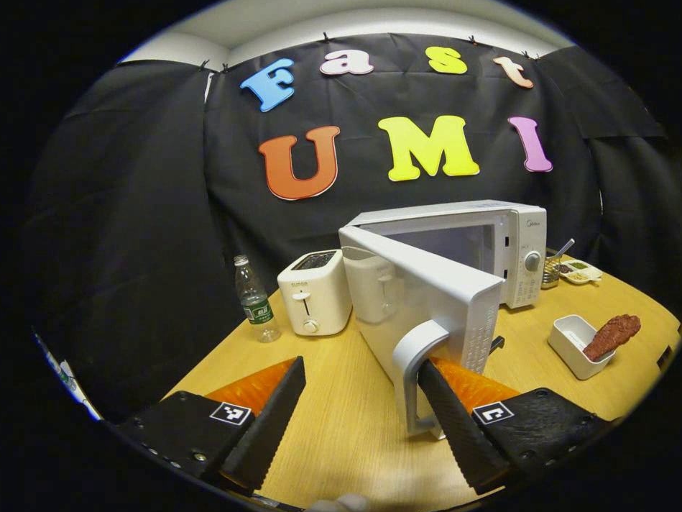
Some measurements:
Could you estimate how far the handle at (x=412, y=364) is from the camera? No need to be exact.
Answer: Looks like 12 cm.
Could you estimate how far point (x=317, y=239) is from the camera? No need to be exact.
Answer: Looks like 77 cm.
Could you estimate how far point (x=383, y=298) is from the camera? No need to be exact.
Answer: Looks like 23 cm.
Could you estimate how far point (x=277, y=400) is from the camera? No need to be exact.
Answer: Looks like 9 cm.
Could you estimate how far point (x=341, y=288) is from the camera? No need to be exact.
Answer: Looks like 47 cm.
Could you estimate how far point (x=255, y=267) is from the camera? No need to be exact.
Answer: Looks like 82 cm.
